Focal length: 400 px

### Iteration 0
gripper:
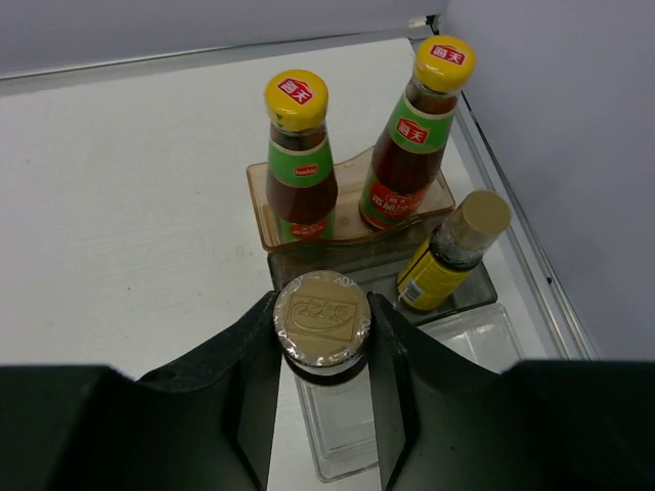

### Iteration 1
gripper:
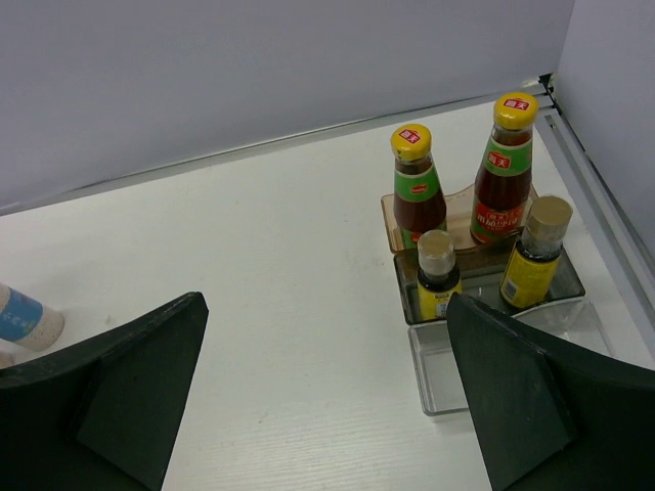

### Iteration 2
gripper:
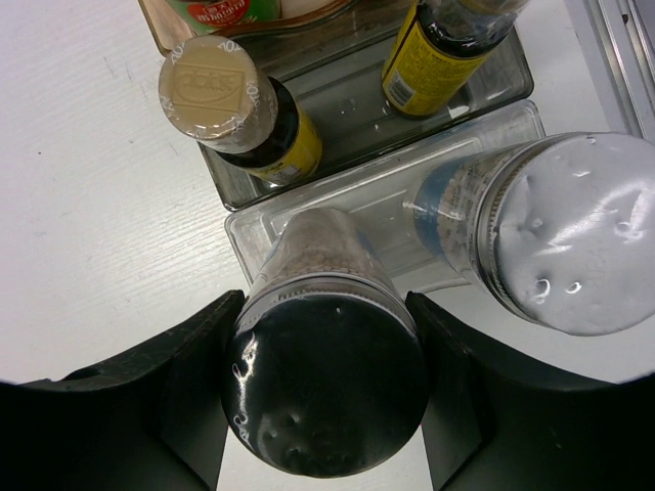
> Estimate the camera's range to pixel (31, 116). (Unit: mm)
261 millimetres
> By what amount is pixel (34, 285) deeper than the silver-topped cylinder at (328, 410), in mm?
178 millimetres
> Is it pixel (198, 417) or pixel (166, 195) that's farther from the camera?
pixel (166, 195)
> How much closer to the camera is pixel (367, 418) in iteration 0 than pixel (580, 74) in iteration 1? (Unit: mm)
215 millimetres
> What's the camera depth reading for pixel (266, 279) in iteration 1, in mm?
520 millimetres
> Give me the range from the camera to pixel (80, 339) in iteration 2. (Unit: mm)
277 millimetres
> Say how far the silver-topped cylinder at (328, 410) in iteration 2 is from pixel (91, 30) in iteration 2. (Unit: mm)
280 millimetres
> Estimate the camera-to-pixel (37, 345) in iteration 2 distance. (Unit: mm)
278 millimetres
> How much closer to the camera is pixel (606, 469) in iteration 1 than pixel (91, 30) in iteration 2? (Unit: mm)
189 millimetres
